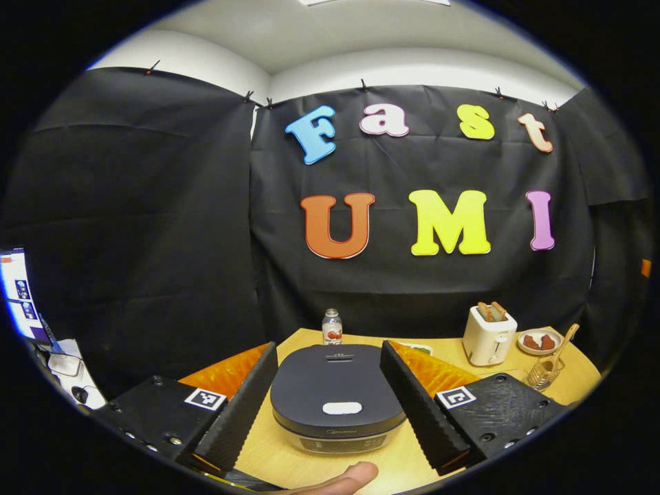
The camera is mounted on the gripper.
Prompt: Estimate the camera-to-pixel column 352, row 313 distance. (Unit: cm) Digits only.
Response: 87.3

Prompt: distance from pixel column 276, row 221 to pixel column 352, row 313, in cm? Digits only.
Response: 55.5

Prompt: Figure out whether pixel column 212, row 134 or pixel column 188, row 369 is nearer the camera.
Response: pixel column 188, row 369

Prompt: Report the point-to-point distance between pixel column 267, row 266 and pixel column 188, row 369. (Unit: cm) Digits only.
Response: 66.4

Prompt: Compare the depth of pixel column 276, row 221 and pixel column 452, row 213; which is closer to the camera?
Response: pixel column 452, row 213

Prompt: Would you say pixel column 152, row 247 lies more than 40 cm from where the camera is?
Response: Yes

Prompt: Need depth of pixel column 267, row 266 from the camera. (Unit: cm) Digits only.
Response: 96.3

